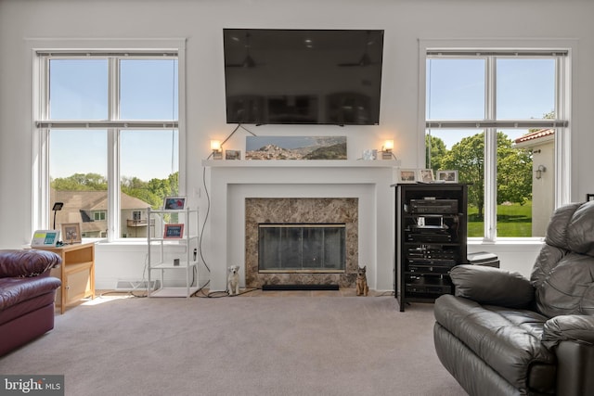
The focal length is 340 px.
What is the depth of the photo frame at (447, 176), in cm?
385.7
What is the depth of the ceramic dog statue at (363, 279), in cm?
380.9
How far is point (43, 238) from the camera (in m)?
3.422
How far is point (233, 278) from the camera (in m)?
3.812
